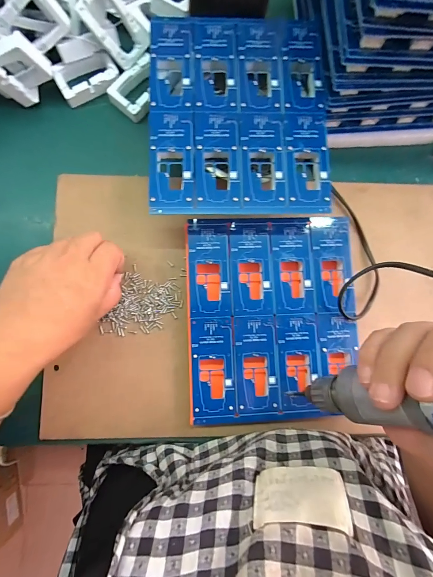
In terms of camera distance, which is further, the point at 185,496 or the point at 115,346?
the point at 115,346

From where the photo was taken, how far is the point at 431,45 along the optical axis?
0.764ft

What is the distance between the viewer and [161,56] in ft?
0.871

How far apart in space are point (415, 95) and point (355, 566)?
37.8 cm

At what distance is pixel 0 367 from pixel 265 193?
0.243 meters

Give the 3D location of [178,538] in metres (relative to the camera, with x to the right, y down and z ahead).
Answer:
(-0.022, 0.146, 0.169)

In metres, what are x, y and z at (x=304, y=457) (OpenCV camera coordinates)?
(0.067, 0.128, 0.219)

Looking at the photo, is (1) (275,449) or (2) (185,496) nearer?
(2) (185,496)

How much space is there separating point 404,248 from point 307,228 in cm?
12.0

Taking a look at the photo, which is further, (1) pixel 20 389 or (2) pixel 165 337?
(2) pixel 165 337

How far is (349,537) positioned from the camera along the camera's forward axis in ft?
0.536

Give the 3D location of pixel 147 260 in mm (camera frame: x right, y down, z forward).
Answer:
(-71, -29, 297)

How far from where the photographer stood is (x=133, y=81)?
305 millimetres

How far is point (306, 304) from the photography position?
28.2cm

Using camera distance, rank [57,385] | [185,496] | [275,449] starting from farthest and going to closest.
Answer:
[57,385] > [275,449] > [185,496]

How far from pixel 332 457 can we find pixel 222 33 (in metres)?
0.376

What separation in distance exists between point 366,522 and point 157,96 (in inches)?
14.07

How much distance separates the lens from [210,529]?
6.73 inches

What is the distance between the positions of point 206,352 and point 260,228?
0.131 metres

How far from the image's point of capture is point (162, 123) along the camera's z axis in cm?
25.9

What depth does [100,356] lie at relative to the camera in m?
0.285

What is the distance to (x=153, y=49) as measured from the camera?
0.872 ft

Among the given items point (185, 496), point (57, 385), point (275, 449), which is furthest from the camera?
point (57, 385)
